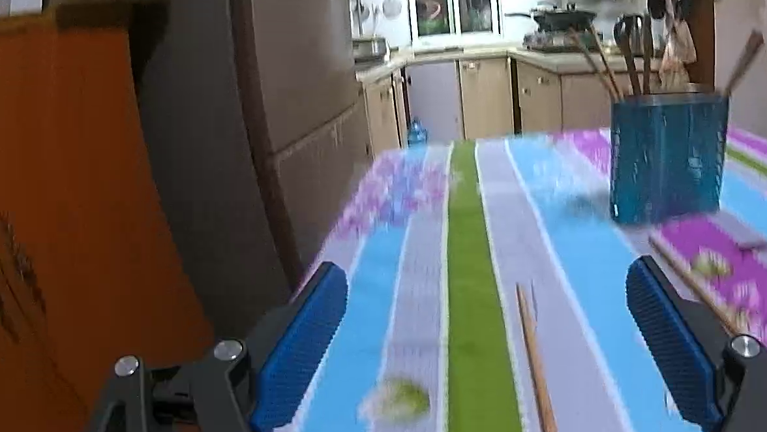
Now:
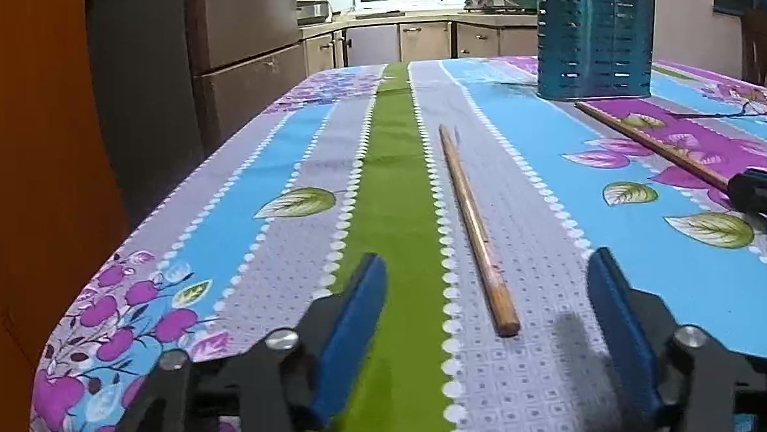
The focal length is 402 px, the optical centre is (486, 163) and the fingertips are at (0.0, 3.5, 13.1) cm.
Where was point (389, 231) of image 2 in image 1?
out of view
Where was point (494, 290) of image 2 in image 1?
out of view
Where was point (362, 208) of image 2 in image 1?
[455, 422]
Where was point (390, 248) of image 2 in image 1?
out of view
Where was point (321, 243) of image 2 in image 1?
out of view
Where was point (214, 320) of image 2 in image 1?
out of view
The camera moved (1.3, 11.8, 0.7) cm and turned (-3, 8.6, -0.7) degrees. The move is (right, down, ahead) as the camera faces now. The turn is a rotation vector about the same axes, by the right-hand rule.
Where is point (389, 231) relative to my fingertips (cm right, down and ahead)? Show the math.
Match in image 1: out of view, so can't triangulate
Depth by eye ≈ 18.2 cm
Right of the camera ≈ -4.6 cm
Down from the camera ≈ 3.2 cm
Offset = (right, down, depth) − fingertips = (-4.6, 3.2, 18.2) − (0.0, 3.5, 13.1) = (-4.6, -0.3, 5.1) cm
If I closed now, would that point be between the fingertips? no
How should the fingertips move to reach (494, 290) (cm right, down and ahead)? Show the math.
Match in image 1: out of view, so can't triangulate
Depth by eye ≈ 13.6 cm
Right of the camera ≈ 0.3 cm
Down from the camera ≈ 4.5 cm
Offset = (right, down, depth) − fingertips = (0.3, 4.5, 13.6) − (0.0, 3.5, 13.1) = (0.3, 1.0, 0.5) cm
If I closed now, would that point be between the fingertips? maybe
